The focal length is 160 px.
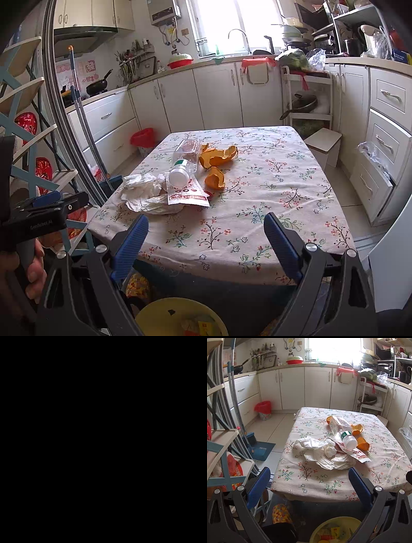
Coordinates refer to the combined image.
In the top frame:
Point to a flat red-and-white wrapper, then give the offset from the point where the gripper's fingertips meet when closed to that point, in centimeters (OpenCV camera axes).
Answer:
(186, 198), offset (-3.3, 0.4, 12.9)

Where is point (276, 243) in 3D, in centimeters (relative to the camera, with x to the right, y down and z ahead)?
(4.5, 4.4, 8.6)

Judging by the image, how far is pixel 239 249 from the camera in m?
0.191

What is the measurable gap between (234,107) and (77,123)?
131.9 cm

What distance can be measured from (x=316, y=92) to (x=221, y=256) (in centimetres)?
131.8

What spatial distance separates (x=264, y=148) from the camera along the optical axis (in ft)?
1.338

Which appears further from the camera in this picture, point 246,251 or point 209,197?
point 209,197

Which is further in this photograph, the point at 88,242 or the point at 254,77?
the point at 254,77

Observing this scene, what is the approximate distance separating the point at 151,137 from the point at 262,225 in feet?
4.868

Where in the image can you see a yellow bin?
[180,318]

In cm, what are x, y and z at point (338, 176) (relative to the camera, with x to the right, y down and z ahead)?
(88.7, 2.3, 78.3)

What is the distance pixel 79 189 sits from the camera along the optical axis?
0.475m

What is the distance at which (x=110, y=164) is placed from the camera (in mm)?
1265

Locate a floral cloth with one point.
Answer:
(257, 232)

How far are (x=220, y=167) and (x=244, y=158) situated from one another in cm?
6.6

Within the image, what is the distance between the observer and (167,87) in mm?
1311

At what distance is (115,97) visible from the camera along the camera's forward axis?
122.9 cm

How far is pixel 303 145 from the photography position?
384 mm

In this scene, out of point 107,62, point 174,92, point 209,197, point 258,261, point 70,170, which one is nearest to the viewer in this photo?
point 258,261

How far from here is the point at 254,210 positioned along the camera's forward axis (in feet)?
0.804

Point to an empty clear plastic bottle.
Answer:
(185,161)
